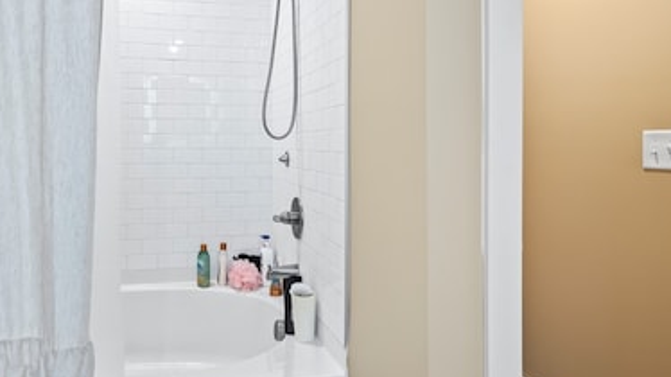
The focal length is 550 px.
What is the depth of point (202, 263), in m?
2.63
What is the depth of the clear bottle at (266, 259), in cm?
265.4
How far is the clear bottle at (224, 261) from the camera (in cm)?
268.8
